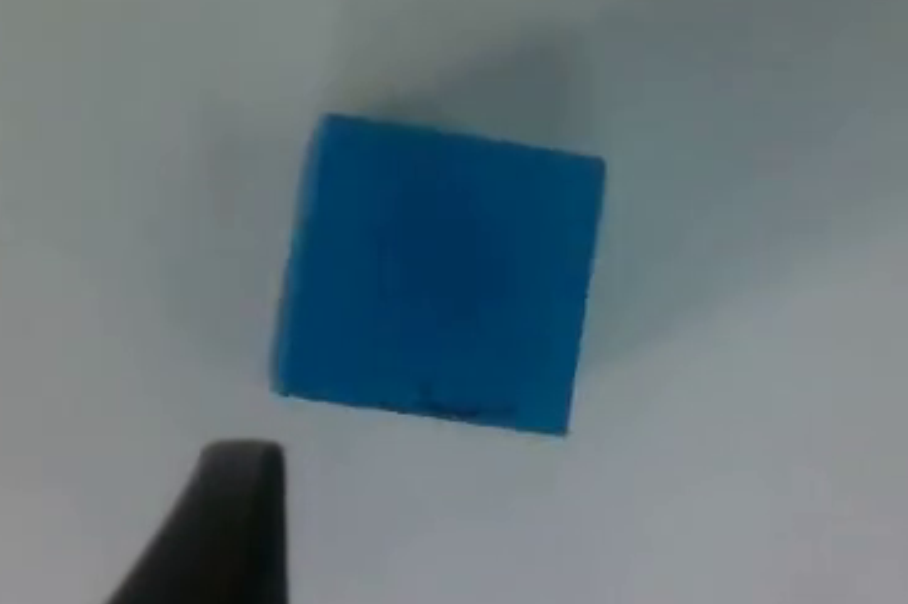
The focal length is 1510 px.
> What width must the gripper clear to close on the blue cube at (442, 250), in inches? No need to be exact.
Best guess: 2 in.
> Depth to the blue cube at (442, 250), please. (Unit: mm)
The blue cube at (442, 250) sits about 257 mm away.
